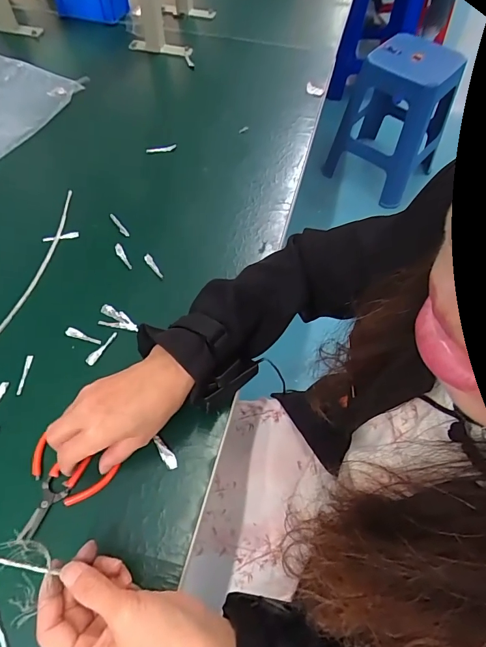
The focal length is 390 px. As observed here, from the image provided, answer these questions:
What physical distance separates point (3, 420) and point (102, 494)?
0.436ft

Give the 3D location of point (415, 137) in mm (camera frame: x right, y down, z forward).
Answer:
(640, -690, 1446)

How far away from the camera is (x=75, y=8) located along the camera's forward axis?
81.4 centimetres

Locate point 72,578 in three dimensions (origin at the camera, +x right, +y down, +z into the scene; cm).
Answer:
(-12.5, 18.8, 28.7)

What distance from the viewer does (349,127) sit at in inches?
65.94

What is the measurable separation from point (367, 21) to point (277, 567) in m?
2.215

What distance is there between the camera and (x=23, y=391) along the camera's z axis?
1.363ft

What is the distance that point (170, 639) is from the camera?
0.263 m

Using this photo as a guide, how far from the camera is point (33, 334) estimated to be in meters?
0.450

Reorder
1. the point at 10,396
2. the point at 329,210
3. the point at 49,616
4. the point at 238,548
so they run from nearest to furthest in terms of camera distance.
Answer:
the point at 49,616, the point at 10,396, the point at 238,548, the point at 329,210

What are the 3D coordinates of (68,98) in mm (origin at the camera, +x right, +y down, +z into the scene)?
(-306, -395, 685)

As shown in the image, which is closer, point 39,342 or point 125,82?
point 39,342

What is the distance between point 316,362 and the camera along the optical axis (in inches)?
27.41

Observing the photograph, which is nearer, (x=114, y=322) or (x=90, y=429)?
(x=90, y=429)

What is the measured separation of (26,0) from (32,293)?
85.3 centimetres

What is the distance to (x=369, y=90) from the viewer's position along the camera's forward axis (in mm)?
1523

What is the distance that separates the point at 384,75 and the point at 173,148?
125.1 centimetres

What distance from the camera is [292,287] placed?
40.2cm

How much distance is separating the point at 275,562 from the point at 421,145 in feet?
4.952

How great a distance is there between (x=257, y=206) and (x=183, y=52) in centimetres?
42.5

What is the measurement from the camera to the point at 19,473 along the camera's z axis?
1.229ft

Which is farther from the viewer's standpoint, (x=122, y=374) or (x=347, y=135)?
(x=347, y=135)

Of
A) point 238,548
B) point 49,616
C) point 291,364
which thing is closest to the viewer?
point 49,616
